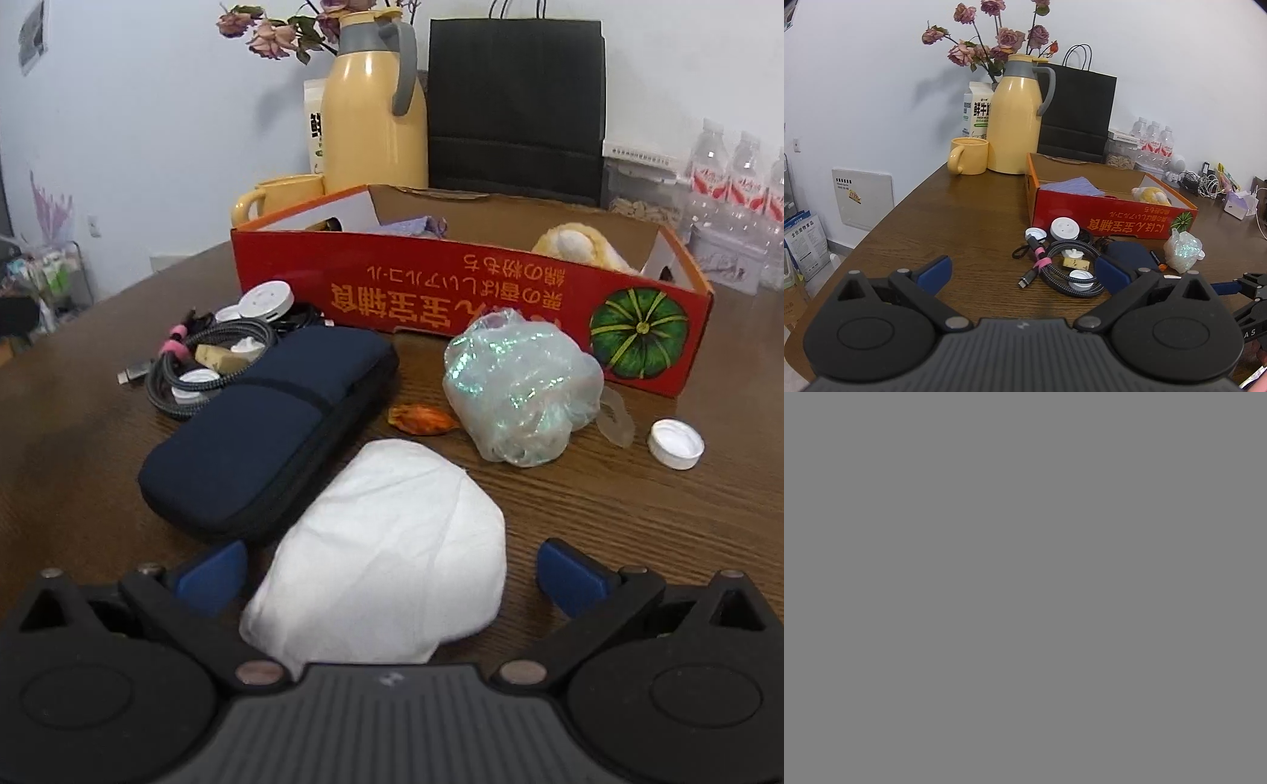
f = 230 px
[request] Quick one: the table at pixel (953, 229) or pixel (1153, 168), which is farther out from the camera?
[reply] Pixel (1153, 168)
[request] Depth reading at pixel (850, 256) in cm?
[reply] 22.3 cm
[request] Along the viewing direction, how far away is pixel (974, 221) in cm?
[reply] 35.3 cm
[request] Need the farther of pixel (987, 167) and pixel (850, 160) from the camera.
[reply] Pixel (850, 160)
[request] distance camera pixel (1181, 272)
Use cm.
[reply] 26.4 cm
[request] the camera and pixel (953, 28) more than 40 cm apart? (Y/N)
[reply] Y
